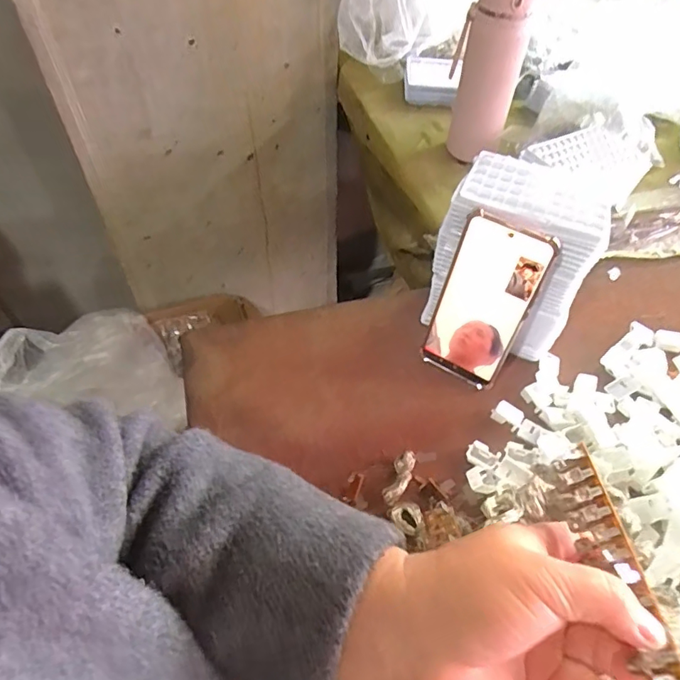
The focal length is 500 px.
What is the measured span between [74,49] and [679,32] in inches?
50.53

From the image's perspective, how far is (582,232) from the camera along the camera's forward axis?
0.404 meters

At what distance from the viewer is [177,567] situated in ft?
0.796

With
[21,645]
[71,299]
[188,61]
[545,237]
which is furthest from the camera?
[71,299]

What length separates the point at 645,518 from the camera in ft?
1.326

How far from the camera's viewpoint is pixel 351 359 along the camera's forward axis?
513 millimetres

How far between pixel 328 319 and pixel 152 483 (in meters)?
0.303

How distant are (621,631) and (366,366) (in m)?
0.334

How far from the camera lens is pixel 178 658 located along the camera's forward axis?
0.738 ft

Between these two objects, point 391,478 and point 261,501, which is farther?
point 391,478

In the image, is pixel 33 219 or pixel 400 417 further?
pixel 33 219

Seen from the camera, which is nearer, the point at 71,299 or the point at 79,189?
the point at 79,189

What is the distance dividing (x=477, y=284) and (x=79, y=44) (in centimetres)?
67.4

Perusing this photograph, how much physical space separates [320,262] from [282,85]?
41.9 centimetres

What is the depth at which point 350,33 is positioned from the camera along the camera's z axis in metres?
0.822

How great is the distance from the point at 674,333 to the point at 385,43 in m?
0.621

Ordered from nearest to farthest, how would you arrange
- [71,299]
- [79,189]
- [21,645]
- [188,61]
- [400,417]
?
1. [21,645]
2. [400,417]
3. [188,61]
4. [79,189]
5. [71,299]

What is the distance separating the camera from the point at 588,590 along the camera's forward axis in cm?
20.1

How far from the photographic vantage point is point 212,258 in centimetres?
108.4

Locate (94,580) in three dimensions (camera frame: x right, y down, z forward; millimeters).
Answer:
(-95, 93, 196)

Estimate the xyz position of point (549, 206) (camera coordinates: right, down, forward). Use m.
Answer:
(0.177, -0.114, 0.420)

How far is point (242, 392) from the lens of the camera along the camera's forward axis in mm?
477

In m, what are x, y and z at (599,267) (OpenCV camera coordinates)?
(0.322, -0.090, 0.616)
